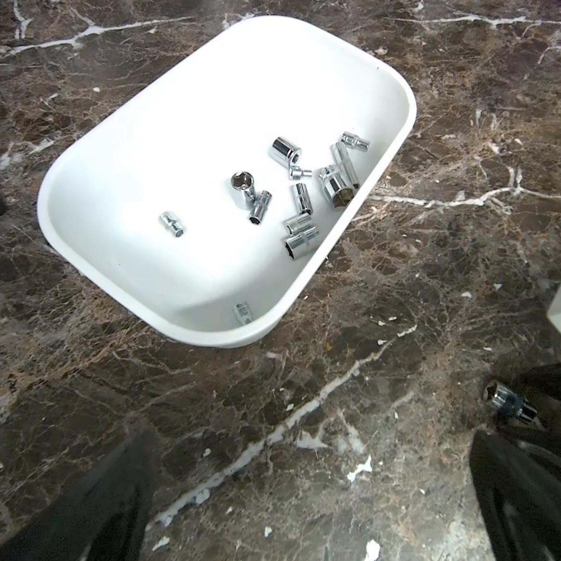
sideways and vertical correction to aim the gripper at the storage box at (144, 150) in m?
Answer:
Left: 0.13m / up: 0.05m
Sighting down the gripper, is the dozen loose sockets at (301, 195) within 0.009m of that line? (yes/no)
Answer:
No
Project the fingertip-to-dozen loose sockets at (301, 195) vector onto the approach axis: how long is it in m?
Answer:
Approximately 0.20m
